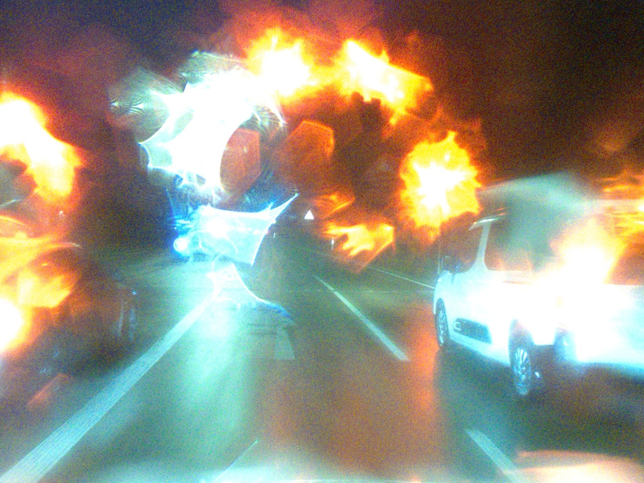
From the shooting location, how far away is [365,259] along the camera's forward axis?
34.1 m

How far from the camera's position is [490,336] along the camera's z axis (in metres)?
7.09

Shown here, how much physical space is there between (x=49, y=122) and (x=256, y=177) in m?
29.2

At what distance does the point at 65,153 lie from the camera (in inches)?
484

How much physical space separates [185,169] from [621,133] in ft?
67.0

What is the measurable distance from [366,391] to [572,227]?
2.46 m

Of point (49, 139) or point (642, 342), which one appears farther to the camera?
point (49, 139)

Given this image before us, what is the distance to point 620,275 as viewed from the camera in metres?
5.16

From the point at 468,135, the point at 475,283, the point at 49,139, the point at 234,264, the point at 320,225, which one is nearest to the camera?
the point at 475,283

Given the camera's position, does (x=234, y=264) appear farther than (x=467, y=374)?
Yes

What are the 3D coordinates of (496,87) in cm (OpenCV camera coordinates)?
(538, -454, 2039)

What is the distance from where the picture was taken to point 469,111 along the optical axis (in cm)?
3150

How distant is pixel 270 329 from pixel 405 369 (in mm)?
3579

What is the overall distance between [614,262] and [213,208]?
36805 millimetres

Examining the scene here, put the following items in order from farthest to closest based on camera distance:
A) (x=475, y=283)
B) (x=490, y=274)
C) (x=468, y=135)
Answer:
(x=468, y=135) > (x=475, y=283) > (x=490, y=274)

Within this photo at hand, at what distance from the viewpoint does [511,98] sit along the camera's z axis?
2174 cm

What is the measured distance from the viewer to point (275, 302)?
14.3 metres

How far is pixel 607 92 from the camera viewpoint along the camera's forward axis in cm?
1932

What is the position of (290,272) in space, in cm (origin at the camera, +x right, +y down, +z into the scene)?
(-282, 269, 5966)

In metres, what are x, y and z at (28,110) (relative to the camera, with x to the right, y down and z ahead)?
(-5.37, -2.28, 11.93)

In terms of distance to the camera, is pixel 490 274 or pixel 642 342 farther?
pixel 490 274

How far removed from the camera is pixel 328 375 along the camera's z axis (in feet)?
23.6

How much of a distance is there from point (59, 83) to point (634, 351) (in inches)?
416
